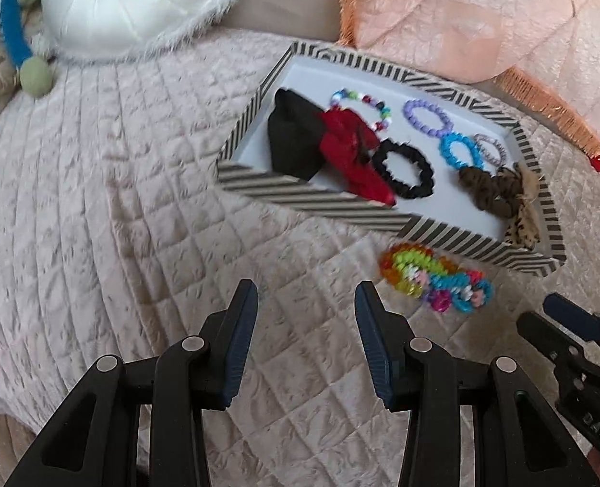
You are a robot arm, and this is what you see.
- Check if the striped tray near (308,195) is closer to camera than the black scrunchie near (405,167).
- Yes
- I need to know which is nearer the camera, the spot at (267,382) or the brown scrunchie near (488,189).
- The spot at (267,382)
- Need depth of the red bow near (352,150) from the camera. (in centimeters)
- 21.8 centimeters
